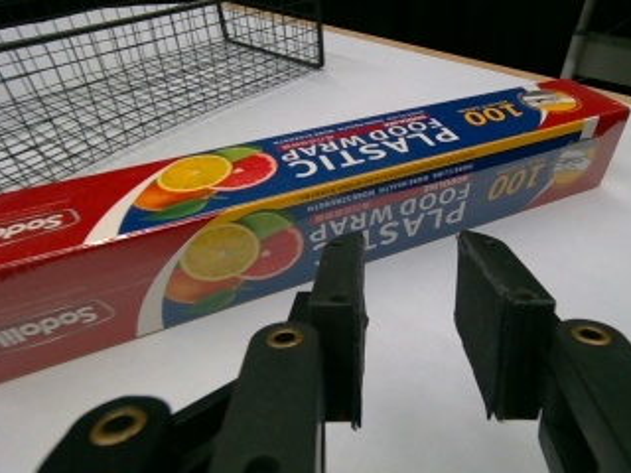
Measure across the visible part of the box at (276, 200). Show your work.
Real size ≈ 7.1 cm
Opposite edges: (258, 141), (303, 282)
Size in pixels = √((303 − 258)² + (282 − 141)²) = 148 px
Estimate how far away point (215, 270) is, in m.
0.181
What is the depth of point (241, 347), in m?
0.185
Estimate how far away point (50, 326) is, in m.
0.161
